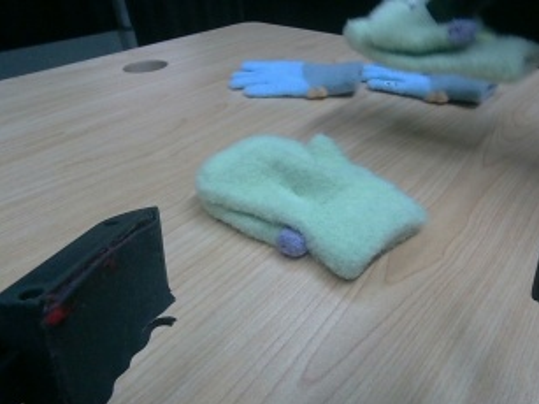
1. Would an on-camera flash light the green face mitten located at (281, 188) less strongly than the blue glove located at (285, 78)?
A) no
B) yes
A)
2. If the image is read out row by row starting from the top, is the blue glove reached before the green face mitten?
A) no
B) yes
B)
